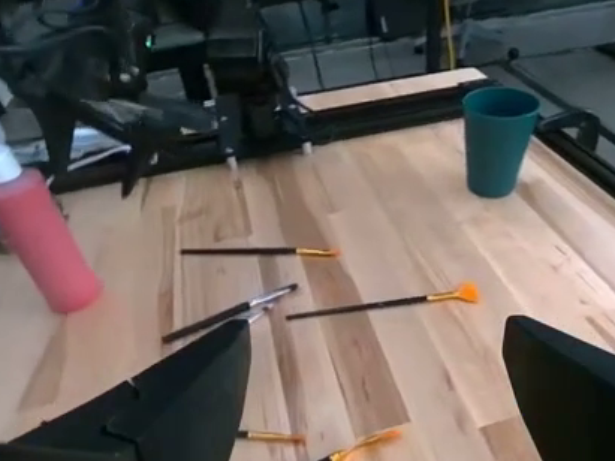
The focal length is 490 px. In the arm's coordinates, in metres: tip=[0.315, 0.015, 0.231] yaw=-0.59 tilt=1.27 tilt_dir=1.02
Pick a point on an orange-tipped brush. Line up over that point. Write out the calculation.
Orange-tipped brush: pixel (466, 294)
Going straight down, the gripper lands: below the picture
Gap right in the picture ≈ 0.077 m
Gap up in the picture ≈ 0.257 m
Picture right, in the arm's axes = (cos(yaw), sin(yaw)) = (cos(-0.59), sin(-0.59)) = (0.831, -0.556)
Picture up, in the arm's axes = (-sin(yaw), cos(yaw)) = (0.556, 0.831)
Move = gap right · picture right + gap up · picture up = 0.077 · (0.831, -0.556) + 0.257 · (0.556, 0.831) = (0.207, 0.171) m
Goal = tip + move = (0.315, 0.015) + (0.207, 0.171) = (0.522, 0.186) m
Distance to move = √(0.207² + 0.171²) = 0.268 m
Lined up to begin with (within 0.02 m)? 0.268 ≥ 0.02, so no
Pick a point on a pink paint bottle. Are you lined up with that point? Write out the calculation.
Pink paint bottle: pixel (12, 190)
Going straight down, the gripper lands: below the picture
Gap right in the picture ≈ -0.296 m
Gap up in the picture ≈ 0.270 m
Picture right, in the arm's axes = (cos(yaw), sin(yaw)) = (cos(-0.59), sin(-0.59)) = (0.831, -0.556)
Picture up, in the arm's axes = (-sin(yaw), cos(yaw)) = (0.556, 0.831)
Move = gap right · picture right + gap up · picture up = -0.296 · (0.831, -0.556) + 0.270 · (0.556, 0.831) = (-0.096, 0.389) m
Goal = tip + move = (0.315, 0.015) + (-0.096, 0.389) = (0.219, 0.404) m
Distance to move = √((-0.096)² + 0.389²) = 0.401 m
Lined up (within 0.02 m)? 0.401 ≥ 0.02, so no
